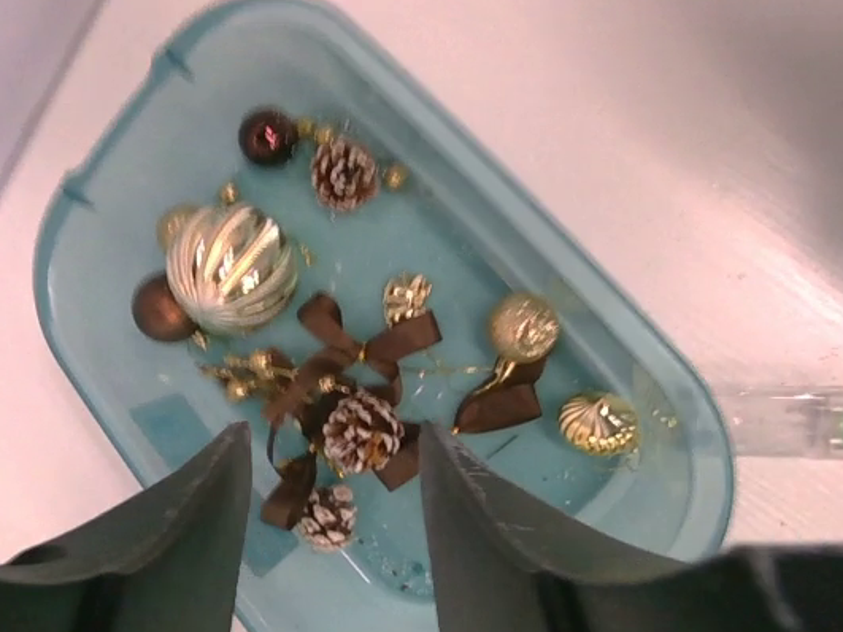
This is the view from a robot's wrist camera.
From the camera's view, is the claim 'the gold glitter ball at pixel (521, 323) is not right of the ribbed silver bauble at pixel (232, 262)' mistaken?
Yes

Sliding a ruler held flat across the picture from its top edge downward, which of the frosted pinecone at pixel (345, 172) or the gold glitter ball does the ruler reach first?
The frosted pinecone

Suppose someone at the camera is told the gold glitter ball is rightward of the frosted pinecone. Were they told the truth?
Yes

If the ribbed silver bauble were dragged vertically to the bottom of the photo, would the bottom-left quarter contain it?
Yes

If the photo is trimmed a little at a time from the bottom, which of the frosted pinecone or the gold glitter ball gets cut off first?
The gold glitter ball

